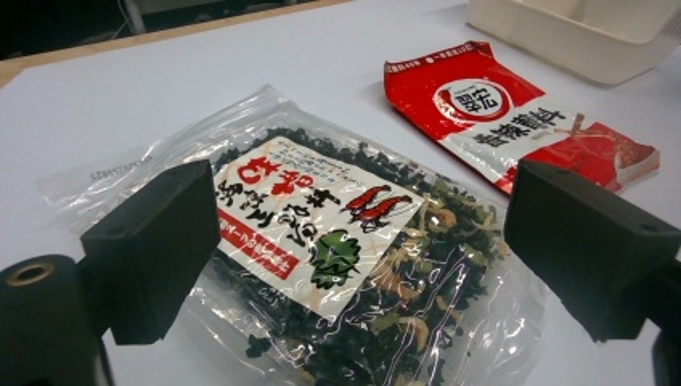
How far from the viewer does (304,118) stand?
0.290 metres

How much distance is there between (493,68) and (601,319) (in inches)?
14.16

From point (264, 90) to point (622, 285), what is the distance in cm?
30.7

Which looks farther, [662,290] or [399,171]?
[399,171]

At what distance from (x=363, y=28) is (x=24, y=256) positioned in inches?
16.55

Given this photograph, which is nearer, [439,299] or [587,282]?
[587,282]

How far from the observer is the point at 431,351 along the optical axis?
0.513ft

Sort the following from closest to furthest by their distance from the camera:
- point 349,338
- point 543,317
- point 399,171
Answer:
point 349,338 < point 543,317 < point 399,171

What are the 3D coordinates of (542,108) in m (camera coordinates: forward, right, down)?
(0.330, 0.194, -0.080)

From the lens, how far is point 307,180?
0.223 meters

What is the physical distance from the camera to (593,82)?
0.382 m

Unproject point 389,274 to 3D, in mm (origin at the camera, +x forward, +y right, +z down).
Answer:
(174, 25, 41)

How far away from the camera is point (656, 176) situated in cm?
28.1

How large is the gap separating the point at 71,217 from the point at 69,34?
2036 mm

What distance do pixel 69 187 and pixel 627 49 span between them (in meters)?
0.497

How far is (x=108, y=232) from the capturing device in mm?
63

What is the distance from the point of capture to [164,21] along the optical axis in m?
1.567

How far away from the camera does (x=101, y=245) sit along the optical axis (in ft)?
0.200

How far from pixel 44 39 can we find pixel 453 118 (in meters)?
2.108

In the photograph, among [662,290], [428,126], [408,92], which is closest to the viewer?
[662,290]

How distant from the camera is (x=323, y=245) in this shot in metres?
0.184

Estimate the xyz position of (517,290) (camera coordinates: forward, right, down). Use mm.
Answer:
(192, 99, 54)

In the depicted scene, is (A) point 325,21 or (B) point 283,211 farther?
(A) point 325,21
